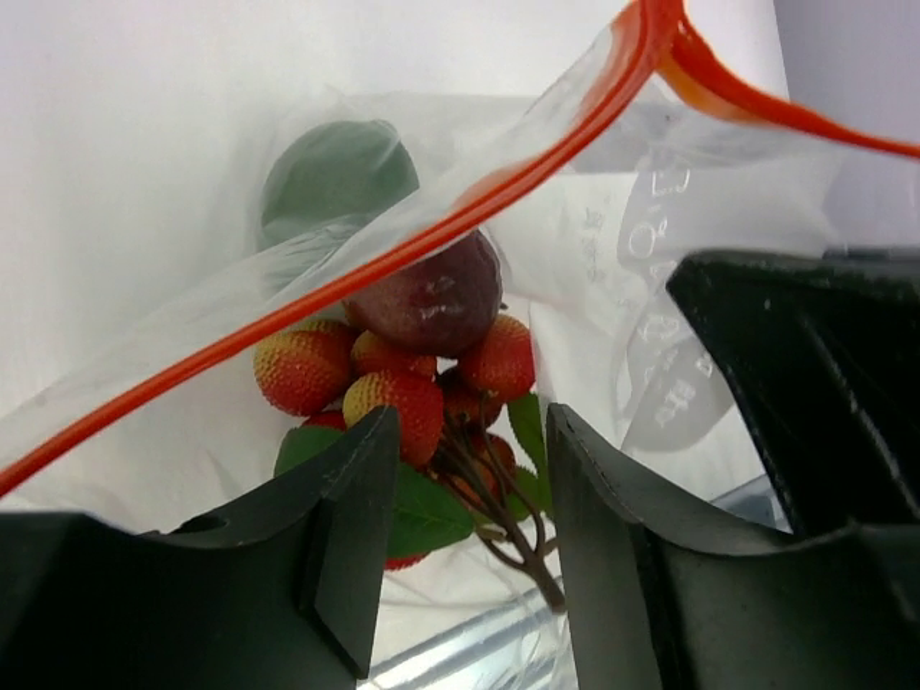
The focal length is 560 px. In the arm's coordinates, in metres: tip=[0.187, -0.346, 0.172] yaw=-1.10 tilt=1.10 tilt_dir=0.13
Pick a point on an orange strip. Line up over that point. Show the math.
Orange strip: at (75, 434)
Going straight down, the gripper lands at: (301, 418)
Error right in the picture ≈ -0.094 m
Error up in the picture ≈ -0.007 m
Picture right, in the arm's axes = (cos(yaw), sin(yaw)) = (cos(-1.10), sin(-1.10)) = (0.454, -0.891)
Picture up, in the arm's axes = (-sin(yaw), cos(yaw)) = (0.891, 0.454)
Move = error right × picture right + error up × picture up = -0.094 × (0.454, -0.891) + (-0.007) × (0.891, 0.454) = (-0.049, 0.081) m
New position = tip + move = (0.187, -0.346) + (-0.049, 0.081) = (0.138, -0.265) m
Distance to move = √((-0.049)² + 0.081²) = 0.095 m
Lined up already (within 0.02 m)? 0.095 ≥ 0.02, so no
